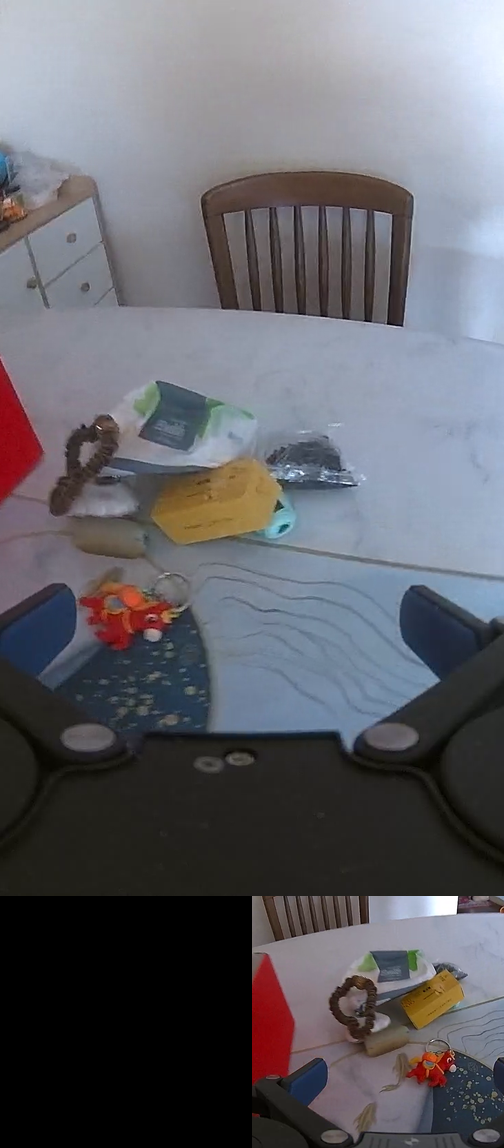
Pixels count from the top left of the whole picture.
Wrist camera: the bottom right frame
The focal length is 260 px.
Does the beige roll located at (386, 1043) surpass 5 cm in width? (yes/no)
no
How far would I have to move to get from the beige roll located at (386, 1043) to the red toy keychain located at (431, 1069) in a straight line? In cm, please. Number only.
5.8
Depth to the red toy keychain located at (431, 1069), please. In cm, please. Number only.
25.4
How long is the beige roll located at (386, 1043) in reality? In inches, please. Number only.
2.1
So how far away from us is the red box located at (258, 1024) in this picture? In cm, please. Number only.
20.4
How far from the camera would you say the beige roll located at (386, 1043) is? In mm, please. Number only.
280
